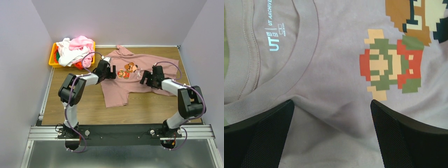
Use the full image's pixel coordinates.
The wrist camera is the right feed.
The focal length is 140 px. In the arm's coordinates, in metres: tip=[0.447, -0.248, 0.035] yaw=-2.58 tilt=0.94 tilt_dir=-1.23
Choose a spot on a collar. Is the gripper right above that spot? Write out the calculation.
Collar: at (305, 52)
Where the gripper would land: (328, 101)
Offset right in the image ≈ -0.027 m
Offset up in the image ≈ 0.057 m
Image right, in the arm's axes = (cos(yaw), sin(yaw)) = (cos(-2.58), sin(-2.58)) = (-0.846, -0.533)
Image up, in the arm's axes = (-sin(yaw), cos(yaw)) = (0.533, -0.846)
Move = offset right × image right + offset up × image up = -0.027 × (-0.846, -0.533) + 0.057 × (0.533, -0.846) = (0.053, -0.034) m
Target = tip + move = (0.447, -0.248) + (0.053, -0.034) = (0.500, -0.282) m
Length of the move = √(0.053² + (-0.034)²) = 0.063 m
Lined up (within 0.02 m)? 0.063 ≥ 0.02, so no
